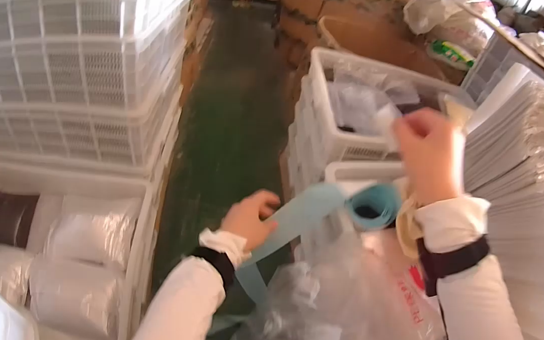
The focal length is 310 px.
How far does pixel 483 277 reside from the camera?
21.6cm

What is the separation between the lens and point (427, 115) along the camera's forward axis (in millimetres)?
289

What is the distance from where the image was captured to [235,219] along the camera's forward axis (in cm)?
42.5

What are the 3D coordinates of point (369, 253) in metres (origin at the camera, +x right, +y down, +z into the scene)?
(0.143, 0.124, 0.431)

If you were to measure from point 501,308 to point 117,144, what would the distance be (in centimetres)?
77.4

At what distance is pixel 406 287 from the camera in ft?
1.226

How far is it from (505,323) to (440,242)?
4.12 inches

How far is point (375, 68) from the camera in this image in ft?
2.880

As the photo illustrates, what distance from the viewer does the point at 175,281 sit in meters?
0.313

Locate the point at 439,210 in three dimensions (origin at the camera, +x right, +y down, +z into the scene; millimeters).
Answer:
(147, 35, 244)

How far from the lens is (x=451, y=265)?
25.0 cm

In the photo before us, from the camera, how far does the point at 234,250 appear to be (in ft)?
1.212

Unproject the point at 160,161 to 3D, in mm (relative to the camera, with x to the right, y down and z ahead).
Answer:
(-342, -31, 905)

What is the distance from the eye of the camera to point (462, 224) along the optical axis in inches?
9.21

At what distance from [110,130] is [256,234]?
0.468 m
